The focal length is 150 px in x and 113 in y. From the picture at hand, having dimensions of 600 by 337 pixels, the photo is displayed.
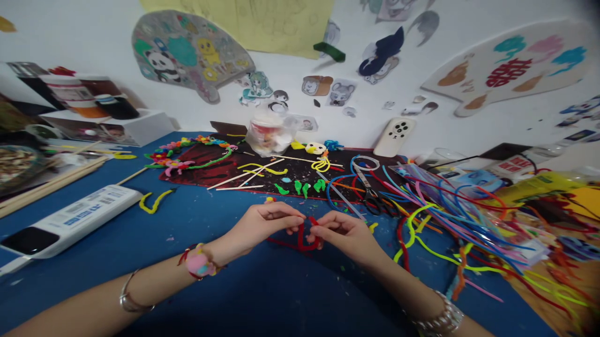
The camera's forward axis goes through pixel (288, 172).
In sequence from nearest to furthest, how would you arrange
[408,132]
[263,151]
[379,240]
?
[379,240] → [263,151] → [408,132]

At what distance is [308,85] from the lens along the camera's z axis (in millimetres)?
421

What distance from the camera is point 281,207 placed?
8.69 inches

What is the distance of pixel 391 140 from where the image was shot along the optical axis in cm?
50.3

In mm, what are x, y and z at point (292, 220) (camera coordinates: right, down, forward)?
(5, 89, 207)

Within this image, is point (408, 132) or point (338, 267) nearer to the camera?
point (338, 267)

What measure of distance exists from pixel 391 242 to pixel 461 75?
21.93 inches

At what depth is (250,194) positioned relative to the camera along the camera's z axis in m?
0.344

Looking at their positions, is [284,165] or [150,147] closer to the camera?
[284,165]

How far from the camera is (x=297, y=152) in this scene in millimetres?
507

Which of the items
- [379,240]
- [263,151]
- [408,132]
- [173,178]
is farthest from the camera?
[408,132]

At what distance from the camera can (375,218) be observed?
13.08 inches

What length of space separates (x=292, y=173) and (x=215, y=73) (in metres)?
0.422

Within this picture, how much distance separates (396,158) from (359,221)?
1.490 feet

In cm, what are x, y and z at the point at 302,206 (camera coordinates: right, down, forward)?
(3.1, 10.3, 33.6)

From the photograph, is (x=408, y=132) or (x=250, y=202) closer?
(x=250, y=202)

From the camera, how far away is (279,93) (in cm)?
44.5

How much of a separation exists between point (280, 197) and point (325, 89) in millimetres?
422

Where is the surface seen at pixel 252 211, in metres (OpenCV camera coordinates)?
(-0.054, 0.076, 0.218)

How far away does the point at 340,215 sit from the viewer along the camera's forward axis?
0.221 m

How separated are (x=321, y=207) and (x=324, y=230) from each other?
13.7 centimetres

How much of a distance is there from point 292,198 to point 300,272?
0.559 ft

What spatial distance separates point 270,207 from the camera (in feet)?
0.722
